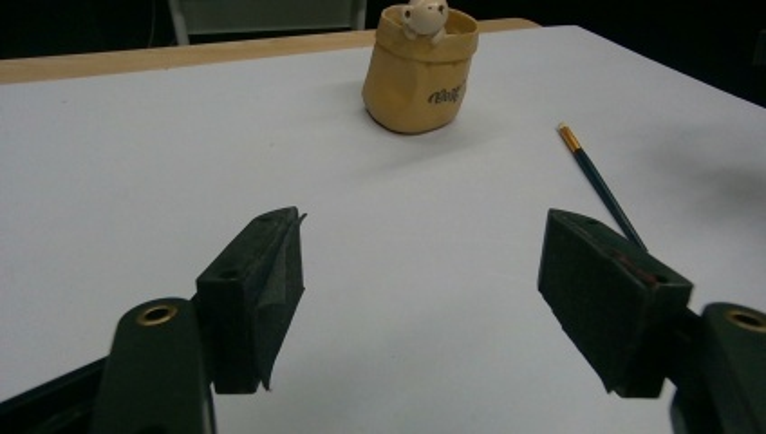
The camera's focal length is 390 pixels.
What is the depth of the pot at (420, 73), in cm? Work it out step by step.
Physical size ≈ 7.6 cm
Edge pixels: (371, 57), (466, 80)
Size in the image = √((466 − 371)² + (80 − 57)²) = 98 px
Distance from the camera = focal length × physical size / size in the image = 390 × 7.6 / 98 = 30.2 cm
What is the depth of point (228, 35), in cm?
154.8
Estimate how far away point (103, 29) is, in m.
1.273
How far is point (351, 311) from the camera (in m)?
0.193
